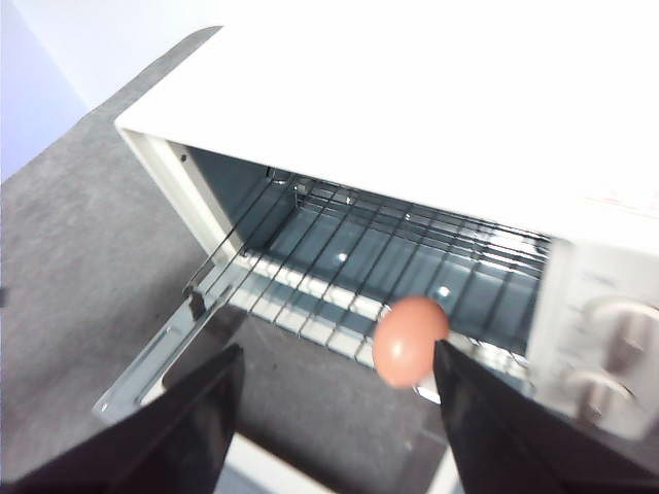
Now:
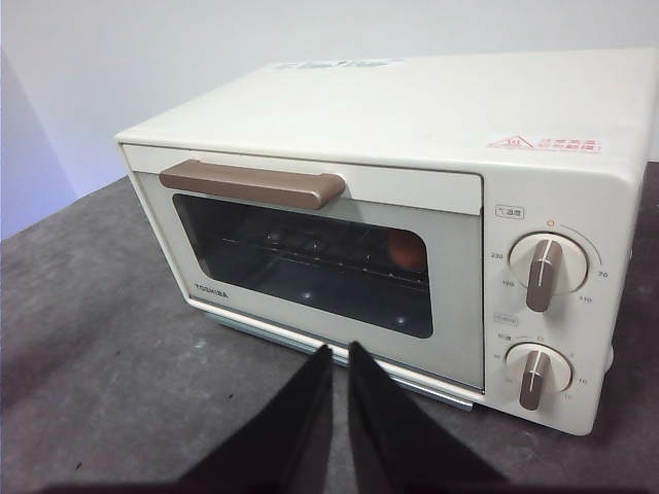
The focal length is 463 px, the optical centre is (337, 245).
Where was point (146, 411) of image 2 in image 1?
hidden
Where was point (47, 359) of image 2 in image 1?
[89, 323]
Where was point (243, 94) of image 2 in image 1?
[258, 48]
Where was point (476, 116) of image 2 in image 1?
[559, 130]
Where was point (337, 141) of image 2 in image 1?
[388, 165]
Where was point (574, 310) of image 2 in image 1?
[651, 364]
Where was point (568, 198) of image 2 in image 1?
out of view
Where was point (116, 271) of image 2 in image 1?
[138, 216]
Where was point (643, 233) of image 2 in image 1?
out of view
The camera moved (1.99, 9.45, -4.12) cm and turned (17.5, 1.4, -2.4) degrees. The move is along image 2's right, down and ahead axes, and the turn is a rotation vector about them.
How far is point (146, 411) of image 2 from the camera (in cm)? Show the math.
In image 1: hidden, so can't triangulate
Depth by eye ~ 39.3 cm
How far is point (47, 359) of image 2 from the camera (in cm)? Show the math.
In image 1: (89, 323)
Lens distortion: small
Corrected for the turn = (89, 323) rotated by (-17.5, -1.4, 2.4) degrees = (41, 471)
Disparity in y = 471 - 359 = 112 px
Pixels from centre = 471 - 245 = 226 px
Depth = (focal length * move down - pixels from centre * move ahead) / disparity = (463 * 9.45 - 226 * (-4.12)) / 112 = (4375.35 - (-931.12)) / 112 = 5306.47 / 112 = 47.4 cm
